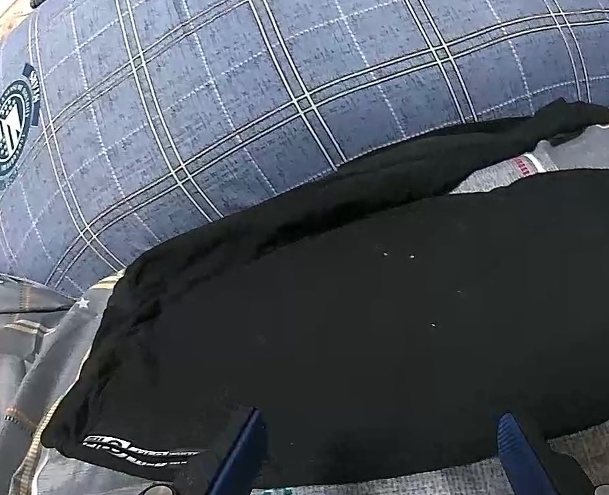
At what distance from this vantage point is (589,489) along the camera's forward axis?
2.31 inches

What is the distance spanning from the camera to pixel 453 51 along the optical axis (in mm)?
390

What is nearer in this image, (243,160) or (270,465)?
(270,465)

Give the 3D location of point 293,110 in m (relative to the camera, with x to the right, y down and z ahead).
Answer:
(-0.016, -0.148, 0.426)

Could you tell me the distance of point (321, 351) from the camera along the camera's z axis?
20.6 centimetres

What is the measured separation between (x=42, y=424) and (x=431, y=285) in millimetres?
327

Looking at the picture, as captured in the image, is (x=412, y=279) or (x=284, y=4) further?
(x=284, y=4)

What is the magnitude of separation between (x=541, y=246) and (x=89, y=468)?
0.313m

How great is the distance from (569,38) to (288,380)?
0.473 m

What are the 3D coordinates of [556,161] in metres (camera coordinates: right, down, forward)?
(0.181, -0.070, 0.256)

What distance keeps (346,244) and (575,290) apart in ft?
0.505

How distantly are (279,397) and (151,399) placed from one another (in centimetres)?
9.3

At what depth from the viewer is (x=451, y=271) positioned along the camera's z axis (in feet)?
0.693

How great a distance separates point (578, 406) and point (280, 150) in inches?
15.00

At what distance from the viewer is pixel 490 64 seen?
0.387 meters

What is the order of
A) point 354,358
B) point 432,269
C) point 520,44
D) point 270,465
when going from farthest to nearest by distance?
point 520,44 > point 432,269 > point 354,358 > point 270,465

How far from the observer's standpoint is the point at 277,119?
1.409 ft

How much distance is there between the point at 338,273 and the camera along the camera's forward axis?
255mm

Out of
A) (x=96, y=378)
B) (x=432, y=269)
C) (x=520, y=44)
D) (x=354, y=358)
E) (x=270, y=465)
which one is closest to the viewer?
(x=270, y=465)

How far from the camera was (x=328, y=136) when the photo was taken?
433 mm

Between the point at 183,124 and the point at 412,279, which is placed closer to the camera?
the point at 412,279

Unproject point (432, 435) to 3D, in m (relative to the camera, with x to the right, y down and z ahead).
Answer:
(0.049, 0.074, 0.143)

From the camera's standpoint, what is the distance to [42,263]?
1.626 feet
